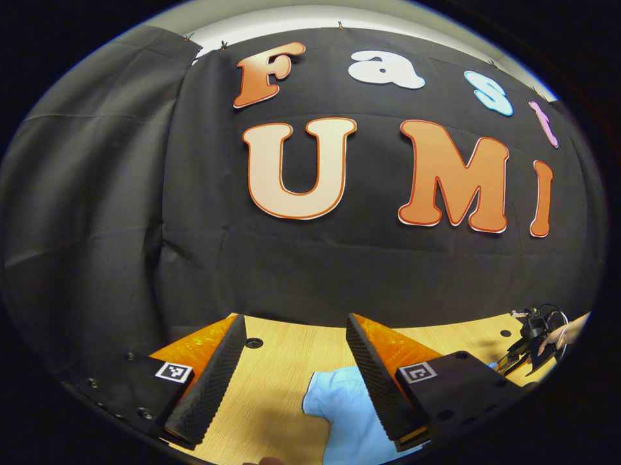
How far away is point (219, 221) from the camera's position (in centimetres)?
59.4

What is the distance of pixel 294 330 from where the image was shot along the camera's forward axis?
566 millimetres

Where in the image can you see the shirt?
(343, 413)

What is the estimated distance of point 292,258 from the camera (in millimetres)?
574

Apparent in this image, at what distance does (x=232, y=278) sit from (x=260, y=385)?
16.09 inches

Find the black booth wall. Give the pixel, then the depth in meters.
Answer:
(305,272), 0.574 meters

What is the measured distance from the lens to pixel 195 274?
57.0 cm

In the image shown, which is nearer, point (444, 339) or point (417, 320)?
point (444, 339)

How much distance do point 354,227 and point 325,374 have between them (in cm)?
42.4

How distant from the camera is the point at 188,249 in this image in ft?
1.795

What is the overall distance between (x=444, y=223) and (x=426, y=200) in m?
0.085

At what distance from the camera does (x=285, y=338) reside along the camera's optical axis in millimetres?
529

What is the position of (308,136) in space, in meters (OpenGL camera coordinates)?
(-0.001, 0.289, -0.494)

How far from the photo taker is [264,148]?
20.78 inches

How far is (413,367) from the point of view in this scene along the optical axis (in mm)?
64

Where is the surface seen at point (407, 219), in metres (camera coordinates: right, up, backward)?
(0.245, 0.037, -0.479)

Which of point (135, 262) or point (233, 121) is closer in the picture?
point (135, 262)

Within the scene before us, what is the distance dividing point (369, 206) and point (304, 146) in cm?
24.3
